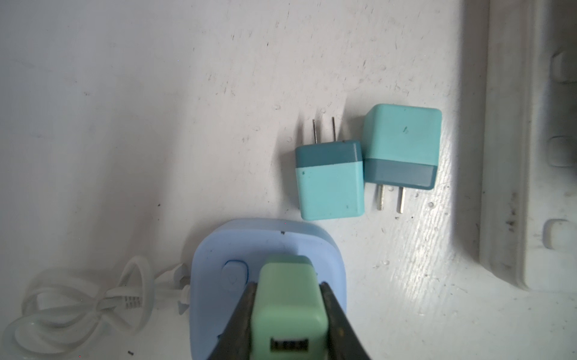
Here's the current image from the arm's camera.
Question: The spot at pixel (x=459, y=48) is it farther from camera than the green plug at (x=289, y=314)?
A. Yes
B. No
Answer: A

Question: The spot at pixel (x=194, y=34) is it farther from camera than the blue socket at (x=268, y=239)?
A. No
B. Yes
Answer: B

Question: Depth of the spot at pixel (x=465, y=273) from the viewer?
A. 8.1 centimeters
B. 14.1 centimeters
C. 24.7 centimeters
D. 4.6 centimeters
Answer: B

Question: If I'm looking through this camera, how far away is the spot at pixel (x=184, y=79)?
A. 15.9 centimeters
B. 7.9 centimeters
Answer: A

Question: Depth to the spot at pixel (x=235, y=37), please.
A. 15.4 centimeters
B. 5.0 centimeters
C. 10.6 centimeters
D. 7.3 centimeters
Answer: A

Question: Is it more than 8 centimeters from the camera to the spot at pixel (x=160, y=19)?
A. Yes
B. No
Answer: A

